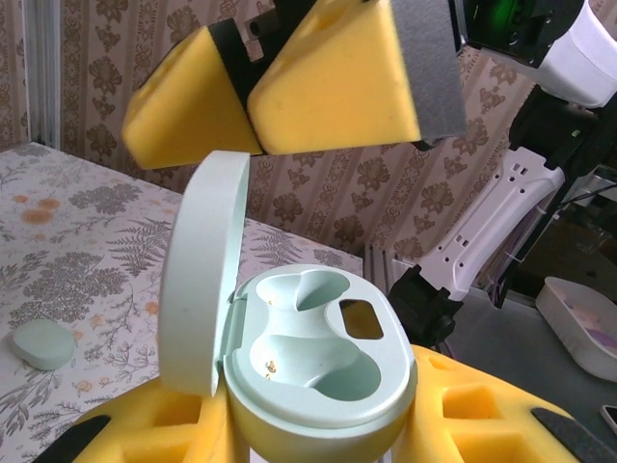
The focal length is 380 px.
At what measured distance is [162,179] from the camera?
2.700 ft

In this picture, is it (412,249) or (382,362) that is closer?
(382,362)

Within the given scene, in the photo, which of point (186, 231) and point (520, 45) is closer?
point (186, 231)

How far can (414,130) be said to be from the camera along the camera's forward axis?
0.299 ft

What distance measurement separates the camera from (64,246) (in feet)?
1.750

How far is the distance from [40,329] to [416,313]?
1.403ft

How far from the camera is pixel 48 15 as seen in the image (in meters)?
0.682

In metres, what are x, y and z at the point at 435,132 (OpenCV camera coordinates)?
(0.032, -0.026, 0.098)

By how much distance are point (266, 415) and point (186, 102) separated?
12.3 centimetres

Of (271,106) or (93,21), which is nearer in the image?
(271,106)

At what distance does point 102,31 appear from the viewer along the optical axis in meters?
0.696

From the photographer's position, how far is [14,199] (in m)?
0.583

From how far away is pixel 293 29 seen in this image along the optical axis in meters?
0.154

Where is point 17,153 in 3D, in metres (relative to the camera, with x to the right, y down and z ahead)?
(-0.546, -0.145, 0.690)

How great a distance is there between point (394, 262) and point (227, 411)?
0.764 m

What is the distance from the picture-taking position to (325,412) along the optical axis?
0.204ft

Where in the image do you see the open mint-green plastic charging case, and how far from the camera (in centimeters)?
(323, 371), 7.8 centimeters

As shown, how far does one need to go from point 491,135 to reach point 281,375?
29.12 inches
